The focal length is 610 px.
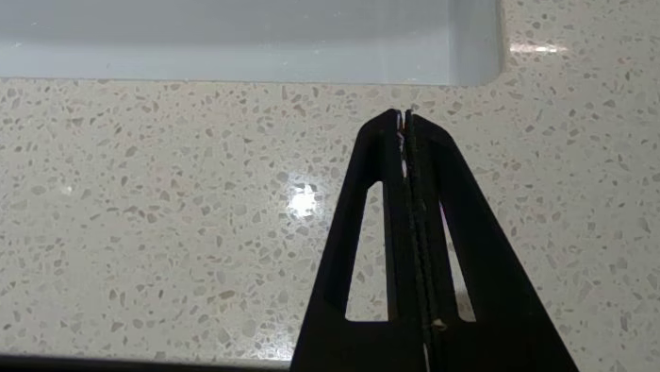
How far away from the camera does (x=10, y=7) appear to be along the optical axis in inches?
16.78

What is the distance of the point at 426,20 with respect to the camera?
356 mm

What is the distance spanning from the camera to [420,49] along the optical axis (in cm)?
34.7

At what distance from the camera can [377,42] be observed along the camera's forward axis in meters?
0.362

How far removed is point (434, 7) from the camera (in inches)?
14.14
